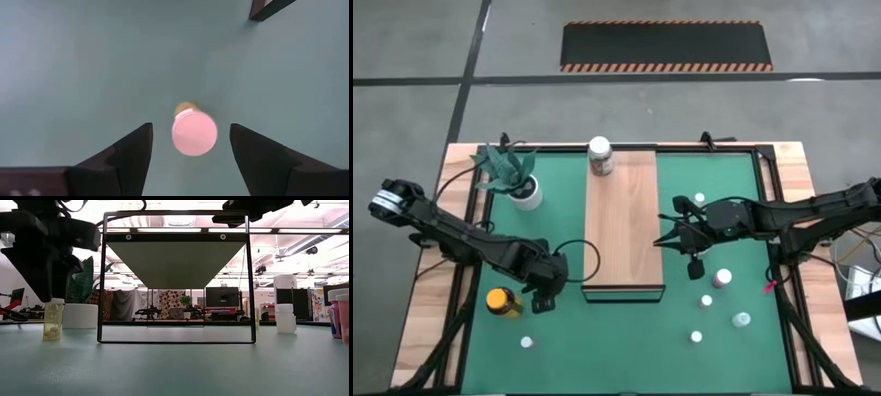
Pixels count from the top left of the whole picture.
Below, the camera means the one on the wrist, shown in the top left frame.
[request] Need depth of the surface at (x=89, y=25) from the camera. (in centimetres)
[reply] approximately 14.5 cm
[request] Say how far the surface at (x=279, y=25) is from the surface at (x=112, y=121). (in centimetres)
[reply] approximately 16.5 cm
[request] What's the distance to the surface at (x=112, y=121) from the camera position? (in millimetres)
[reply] approximately 152 mm
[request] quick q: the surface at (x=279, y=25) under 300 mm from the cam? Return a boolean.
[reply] true
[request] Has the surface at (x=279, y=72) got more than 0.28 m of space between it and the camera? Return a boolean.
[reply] false
